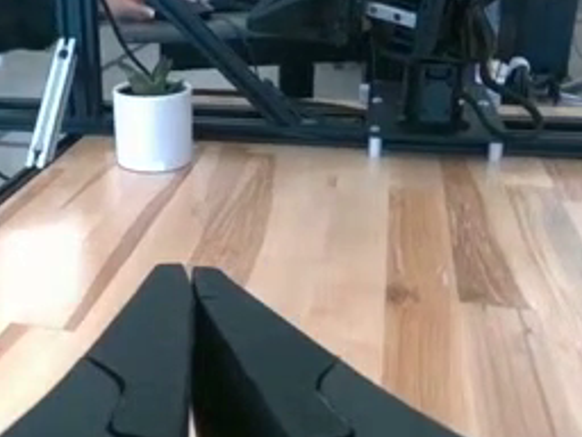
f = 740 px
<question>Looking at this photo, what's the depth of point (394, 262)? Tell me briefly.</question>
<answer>The camera is 533 mm from point (394, 262).</answer>
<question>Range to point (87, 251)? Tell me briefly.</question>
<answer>It's 523 mm away.</answer>
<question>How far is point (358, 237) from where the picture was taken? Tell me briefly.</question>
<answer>Looks like 564 mm.</answer>
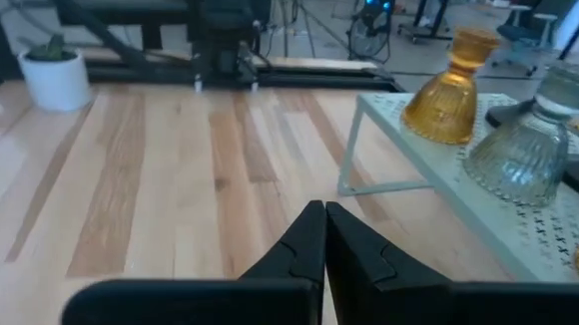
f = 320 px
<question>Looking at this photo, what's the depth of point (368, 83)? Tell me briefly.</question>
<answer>The camera is 701 mm from point (368, 83).</answer>
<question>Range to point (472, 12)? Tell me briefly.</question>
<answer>It's 4376 mm away.</answer>
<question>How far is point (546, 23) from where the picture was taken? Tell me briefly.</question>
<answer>Looks like 3630 mm.</answer>
